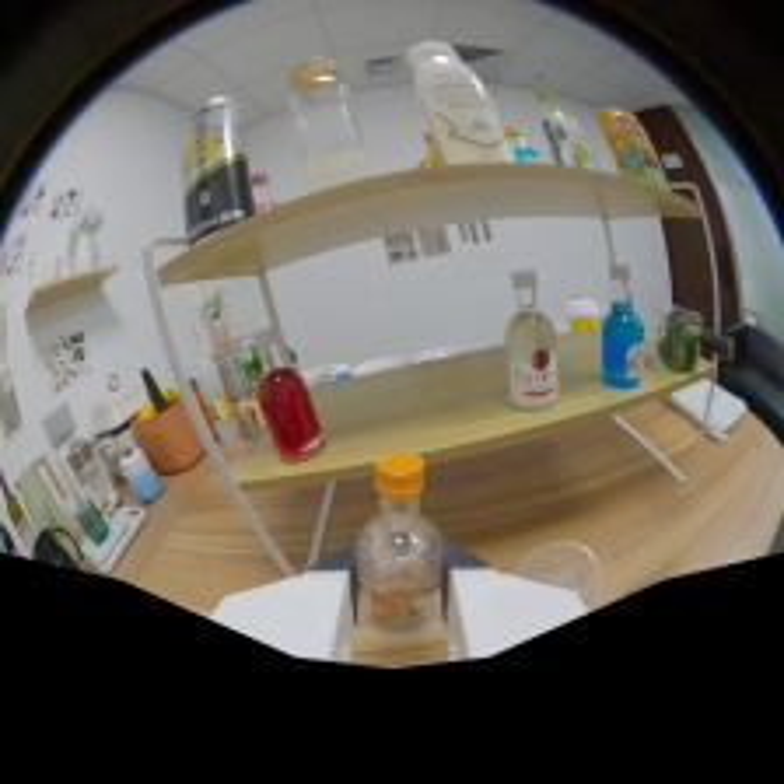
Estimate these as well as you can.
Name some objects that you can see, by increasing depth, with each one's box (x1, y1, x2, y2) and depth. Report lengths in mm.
- clear glass cup: [514, 542, 598, 606]; 175 mm
- blue liquid bottle: [602, 266, 644, 388]; 181 mm
- clear glass liquor bottle: [508, 270, 560, 410]; 193 mm
- red liquid bottle: [259, 343, 326, 462]; 202 mm
- wooden two-tier shelf: [147, 164, 710, 574]; 246 mm
- brown pot: [133, 402, 206, 476]; 548 mm
- white bottle: [192, 357, 242, 441]; 620 mm

